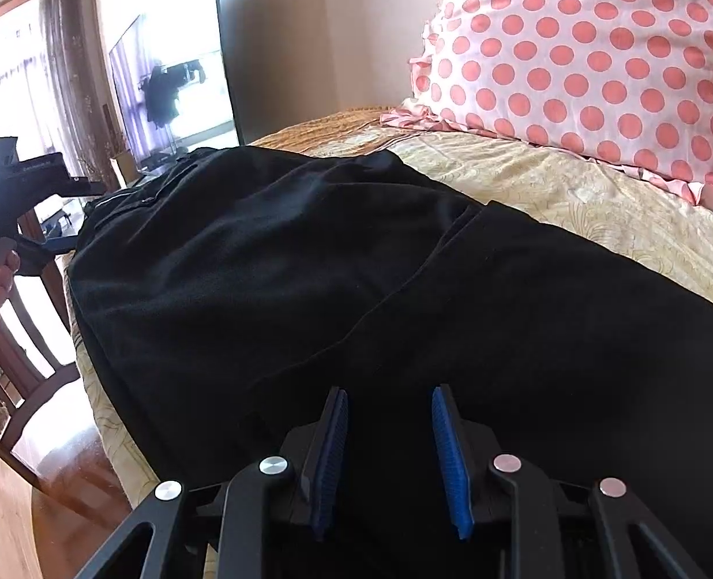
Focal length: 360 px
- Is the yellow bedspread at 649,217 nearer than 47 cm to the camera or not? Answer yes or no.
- Yes
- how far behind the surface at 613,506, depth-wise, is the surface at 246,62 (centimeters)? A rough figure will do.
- 71 cm behind.
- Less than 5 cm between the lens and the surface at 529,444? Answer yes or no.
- No
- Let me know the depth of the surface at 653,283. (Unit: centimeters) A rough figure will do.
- It's roughly 13 cm from the lens.
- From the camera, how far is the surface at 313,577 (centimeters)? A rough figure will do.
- Its depth is about 8 cm.
